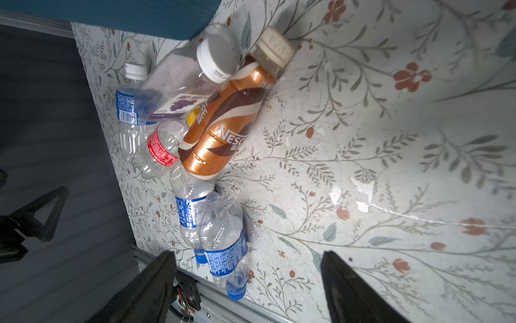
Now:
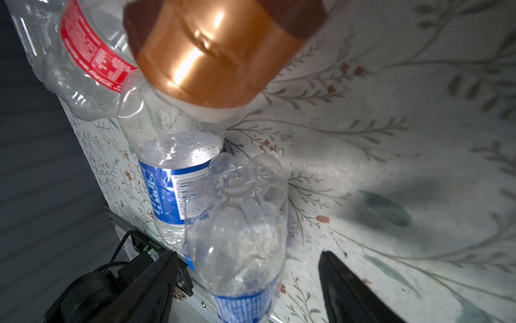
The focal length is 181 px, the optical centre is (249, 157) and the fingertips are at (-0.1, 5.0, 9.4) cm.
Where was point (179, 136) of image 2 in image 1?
[194, 185]
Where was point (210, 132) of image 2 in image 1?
[208, 182]
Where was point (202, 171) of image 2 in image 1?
[203, 200]
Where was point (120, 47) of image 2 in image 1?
[172, 150]
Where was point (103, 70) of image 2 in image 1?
[163, 158]
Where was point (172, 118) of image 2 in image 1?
[191, 178]
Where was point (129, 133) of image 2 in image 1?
[173, 185]
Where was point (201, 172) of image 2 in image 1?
[203, 200]
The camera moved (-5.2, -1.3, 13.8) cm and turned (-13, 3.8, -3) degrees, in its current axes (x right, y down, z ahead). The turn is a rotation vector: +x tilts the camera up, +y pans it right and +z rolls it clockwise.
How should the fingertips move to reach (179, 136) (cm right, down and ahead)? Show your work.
Same point in image 1: (194, 185)
Lens distortion: small
With the camera's turn undone = (194, 185) rotated by (13, -3.8, 3) degrees = (181, 141)
Disparity in y = 141 − 136 = 5 px, too small to triangulate
Depth by eye ≈ 9.4 cm
Right of the camera = (x − centre x) × depth / focal length = (179 − 249) × 9.4 / 181 = -3.6 cm
Down from the camera = (y − centre y) × depth / focal length = (136 − 157) × 9.4 / 181 = -1.1 cm
From the fingertips = (right, down, depth) − fingertips = (-3.6, -1.1, 9.4) − (-0.1, 5.0, 9.4) = (-3.5, -6.1, 0.0) cm
Would closing now pinch that exact spot? no
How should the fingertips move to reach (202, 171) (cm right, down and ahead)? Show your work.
Same point in image 1: (203, 200)
Lens distortion: small, but non-square pixels can throw off triangulation
Depth by eye ≈ 10.9 cm
Right of the camera = (x − centre x) × depth / focal length = (202 − 249) × 10.9 / 181 = -2.8 cm
Down from the camera = (y − centre y) × depth / focal length = (171 − 157) × 10.9 / 181 = 0.8 cm
From the fingertips = (right, down, depth) − fingertips = (-2.8, 0.8, 10.9) − (-0.1, 5.0, 9.4) = (-2.7, -4.2, 1.5) cm
Would closing now pinch that exact spot? no
